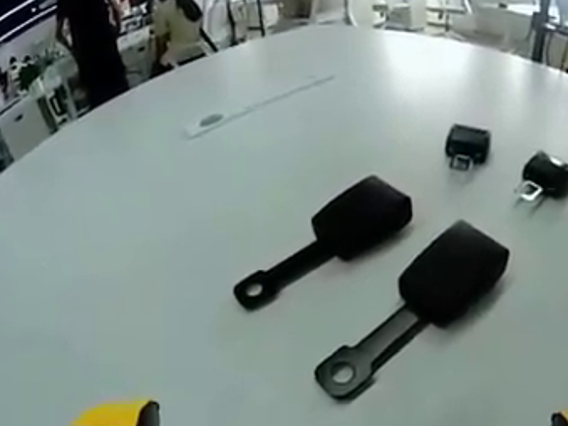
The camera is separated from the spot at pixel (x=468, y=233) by 225 mm.
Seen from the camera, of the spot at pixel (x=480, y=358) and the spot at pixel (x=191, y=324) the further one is the spot at pixel (x=191, y=324).
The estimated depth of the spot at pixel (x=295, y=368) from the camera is 204 mm.
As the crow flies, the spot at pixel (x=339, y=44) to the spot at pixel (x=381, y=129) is 485 mm.
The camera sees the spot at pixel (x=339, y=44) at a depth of 788 mm.
